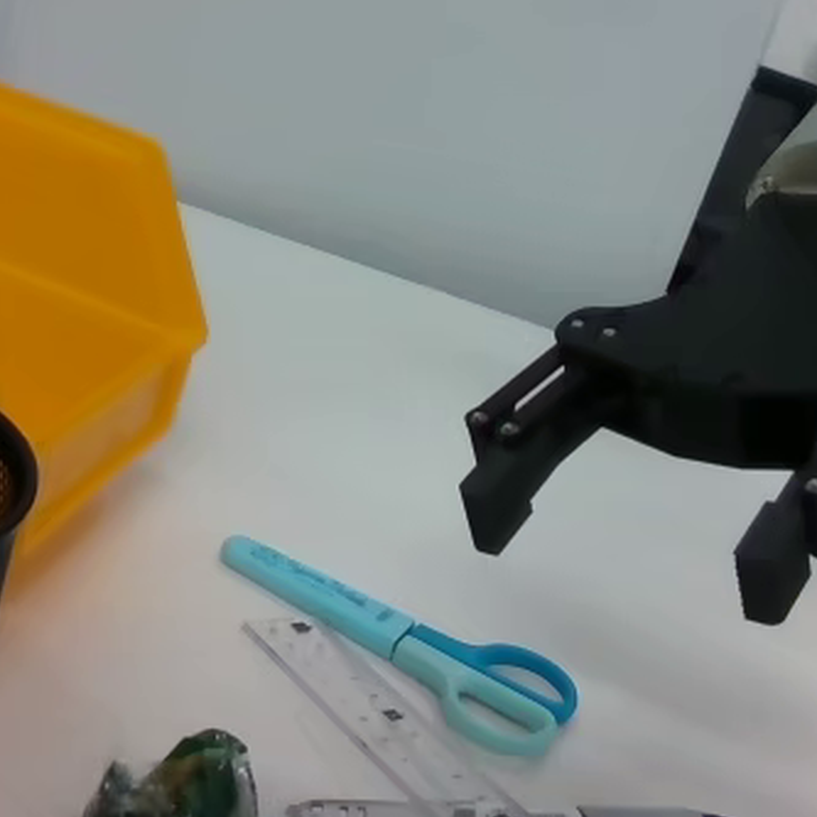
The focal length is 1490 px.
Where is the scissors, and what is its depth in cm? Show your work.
Pixel: (462, 673)
Edges: (221, 555), (561, 725)
Apparent size = sqrt((561 - 221)**2 + (725 - 555)**2) = 380 px
Physical size ~ 11.9 cm
Depth = focal length * physical size / apparent size = 1490 * 11.9 / 380 = 46.7 cm
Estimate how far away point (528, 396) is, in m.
0.408
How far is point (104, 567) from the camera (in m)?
0.474
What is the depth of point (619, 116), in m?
0.809
